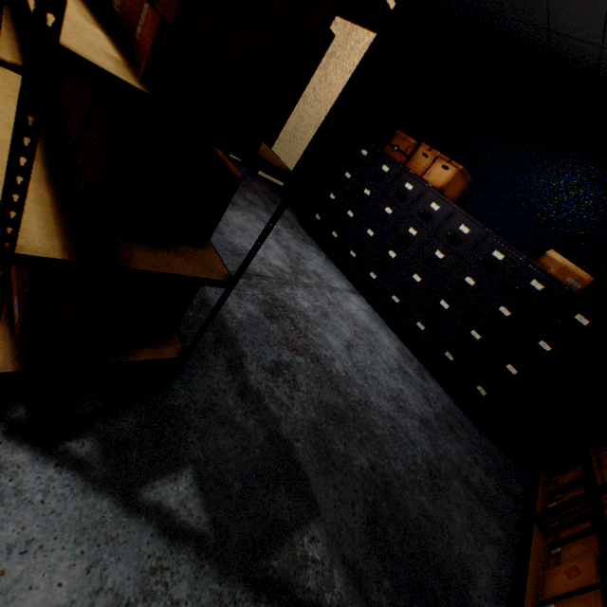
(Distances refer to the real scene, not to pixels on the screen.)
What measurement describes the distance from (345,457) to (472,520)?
943 millimetres

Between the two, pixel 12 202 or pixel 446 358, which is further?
pixel 446 358

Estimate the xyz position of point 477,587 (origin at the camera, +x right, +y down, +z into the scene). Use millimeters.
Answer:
(819, 1336, 1428)

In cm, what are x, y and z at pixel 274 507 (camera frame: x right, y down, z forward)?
(-11, 76, 113)

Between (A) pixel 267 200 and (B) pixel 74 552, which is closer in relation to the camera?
(B) pixel 74 552

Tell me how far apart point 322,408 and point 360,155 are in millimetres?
3187

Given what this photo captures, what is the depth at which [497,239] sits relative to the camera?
2746 mm

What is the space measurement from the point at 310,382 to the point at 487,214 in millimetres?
2970

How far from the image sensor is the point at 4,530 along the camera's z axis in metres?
0.72

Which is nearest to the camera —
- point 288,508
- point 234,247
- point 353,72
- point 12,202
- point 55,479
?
point 12,202

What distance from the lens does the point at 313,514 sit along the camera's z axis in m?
1.21

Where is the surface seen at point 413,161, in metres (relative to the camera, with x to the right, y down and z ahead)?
(1.24, -1.59, 3.41)

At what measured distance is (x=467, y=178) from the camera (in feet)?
10.5

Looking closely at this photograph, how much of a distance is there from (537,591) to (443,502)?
501 mm

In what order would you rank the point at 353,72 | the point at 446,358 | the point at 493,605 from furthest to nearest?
the point at 353,72 → the point at 446,358 → the point at 493,605

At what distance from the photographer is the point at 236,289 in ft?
6.82

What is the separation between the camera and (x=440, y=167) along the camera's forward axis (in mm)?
3154

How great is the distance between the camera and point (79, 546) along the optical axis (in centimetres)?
77

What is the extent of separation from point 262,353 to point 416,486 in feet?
3.74

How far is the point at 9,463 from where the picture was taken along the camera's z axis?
2.64 feet

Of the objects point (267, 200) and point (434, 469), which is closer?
point (434, 469)

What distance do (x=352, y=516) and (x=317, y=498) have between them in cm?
19

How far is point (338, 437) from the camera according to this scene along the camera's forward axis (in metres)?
1.61
